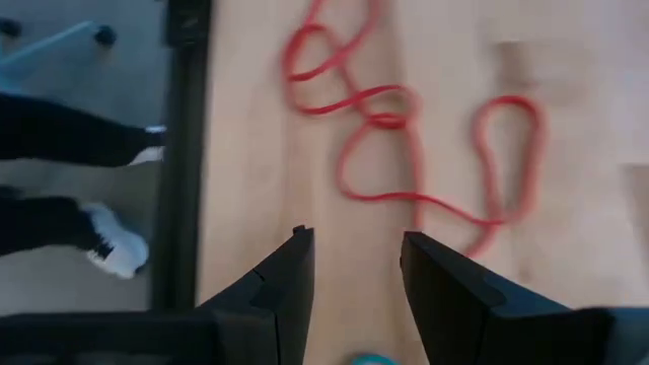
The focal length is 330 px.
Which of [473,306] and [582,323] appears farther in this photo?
[473,306]

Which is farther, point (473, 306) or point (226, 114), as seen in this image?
point (226, 114)

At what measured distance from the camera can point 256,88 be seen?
0.521 feet

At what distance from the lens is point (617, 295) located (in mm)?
127

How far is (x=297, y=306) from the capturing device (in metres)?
0.076

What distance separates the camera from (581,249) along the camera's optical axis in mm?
131

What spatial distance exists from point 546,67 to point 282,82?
0.123 meters

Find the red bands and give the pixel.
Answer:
[407,132]

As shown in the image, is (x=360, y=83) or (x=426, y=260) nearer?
(x=426, y=260)

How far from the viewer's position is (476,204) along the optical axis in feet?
0.455

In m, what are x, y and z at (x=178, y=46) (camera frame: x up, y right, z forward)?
(0.070, -0.077, 0.165)

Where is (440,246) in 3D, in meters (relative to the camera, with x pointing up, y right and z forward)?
(-0.017, 0.030, 0.090)

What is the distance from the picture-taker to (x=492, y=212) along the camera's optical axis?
0.138 metres

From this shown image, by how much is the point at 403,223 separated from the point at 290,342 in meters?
0.082

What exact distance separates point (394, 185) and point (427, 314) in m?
0.069

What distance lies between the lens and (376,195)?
0.143m

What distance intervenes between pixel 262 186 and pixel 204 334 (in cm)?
11.5

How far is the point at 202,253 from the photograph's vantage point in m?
0.142
